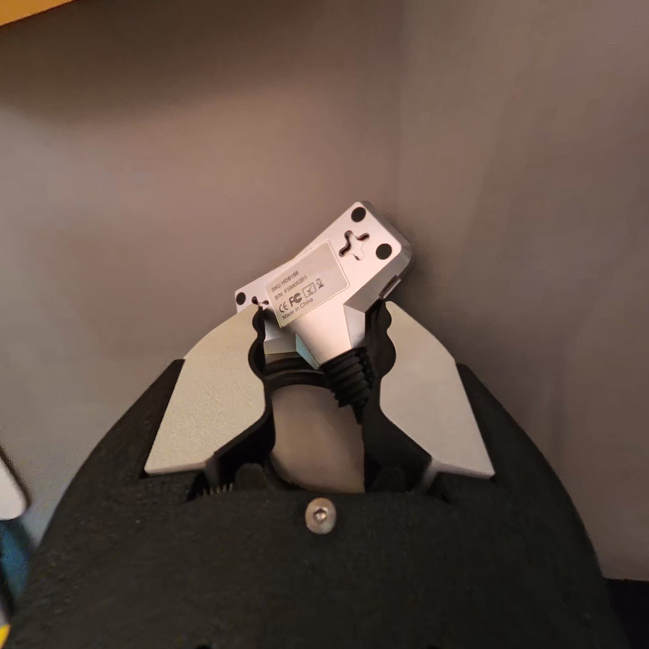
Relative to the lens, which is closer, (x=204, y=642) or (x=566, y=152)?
(x=204, y=642)

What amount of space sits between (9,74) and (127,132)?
2.76 inches

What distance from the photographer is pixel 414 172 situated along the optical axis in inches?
5.36

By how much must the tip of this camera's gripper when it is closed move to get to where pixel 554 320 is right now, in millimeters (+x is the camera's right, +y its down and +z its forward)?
(127, 6, 5)

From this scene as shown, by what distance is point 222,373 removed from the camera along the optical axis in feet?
0.279

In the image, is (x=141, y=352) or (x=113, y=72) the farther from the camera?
(x=141, y=352)

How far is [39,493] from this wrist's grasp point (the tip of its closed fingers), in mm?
325

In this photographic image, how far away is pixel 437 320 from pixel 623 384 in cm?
11.1

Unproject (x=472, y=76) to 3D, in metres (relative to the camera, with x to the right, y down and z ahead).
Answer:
(0.066, -0.111, 0.122)

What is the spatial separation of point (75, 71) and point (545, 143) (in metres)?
0.237

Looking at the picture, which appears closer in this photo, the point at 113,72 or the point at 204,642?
the point at 204,642

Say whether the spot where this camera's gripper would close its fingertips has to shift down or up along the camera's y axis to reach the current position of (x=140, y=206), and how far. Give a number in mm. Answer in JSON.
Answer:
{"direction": "up", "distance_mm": 60}

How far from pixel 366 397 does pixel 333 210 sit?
0.099 metres

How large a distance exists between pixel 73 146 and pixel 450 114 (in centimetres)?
20.2

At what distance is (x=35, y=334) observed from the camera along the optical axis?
0.197 metres

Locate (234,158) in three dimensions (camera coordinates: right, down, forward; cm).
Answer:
(-4.8, -8.8, 14.5)

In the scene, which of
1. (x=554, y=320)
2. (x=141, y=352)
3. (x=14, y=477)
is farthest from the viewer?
(x=14, y=477)

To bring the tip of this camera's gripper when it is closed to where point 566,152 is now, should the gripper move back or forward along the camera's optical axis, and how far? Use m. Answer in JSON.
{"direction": "back", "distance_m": 0.018}

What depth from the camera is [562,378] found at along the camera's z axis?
0.519ft

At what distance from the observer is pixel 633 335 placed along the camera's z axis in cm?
14.6

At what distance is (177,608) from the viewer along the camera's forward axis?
39 mm

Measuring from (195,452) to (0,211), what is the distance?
0.229 meters

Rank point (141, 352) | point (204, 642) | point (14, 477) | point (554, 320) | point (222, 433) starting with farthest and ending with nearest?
point (14, 477)
point (141, 352)
point (554, 320)
point (222, 433)
point (204, 642)

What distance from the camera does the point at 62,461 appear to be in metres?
0.233

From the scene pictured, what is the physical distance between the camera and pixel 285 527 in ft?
0.157

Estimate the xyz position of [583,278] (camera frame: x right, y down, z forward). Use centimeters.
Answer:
(13.4, -2.4, 14.1)

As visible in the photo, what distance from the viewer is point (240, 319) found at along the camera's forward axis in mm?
111
